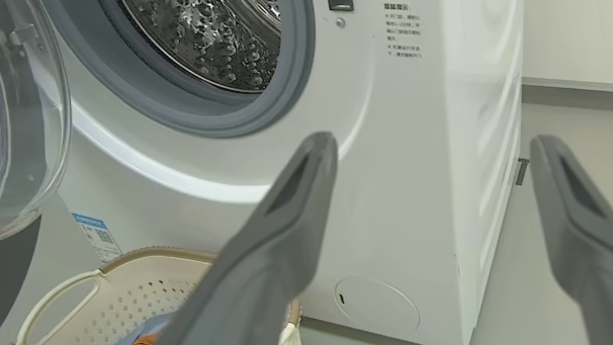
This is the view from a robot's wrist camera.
Prompt: Find which of point x=452, y=62 and point x=208, y=241 lies farther from the camera.
Response: point x=208, y=241

Prompt: Point x=488, y=40 is how far from the camera? Measure in m. Leave out the unit.
Response: 0.442

Prompt: From the camera's point of view, which is nearer: point x=245, y=139 or point x=510, y=195?
Response: point x=245, y=139

Prompt: Check whether the distance from the camera to point x=44, y=277 exceeds 2 metres. Yes or no?
Response: no

Prompt: Point x=44, y=277 from point x=510, y=195, distance? Measure in m. Leave out the unit.
Response: 0.694

Prompt: how far is it point x=452, y=62 to point x=245, y=139
Measure in m. Leave out the unit.
Response: 0.233

Prompt: distance camera point x=484, y=192
Measure in m. Leave out the unit.
Response: 0.540

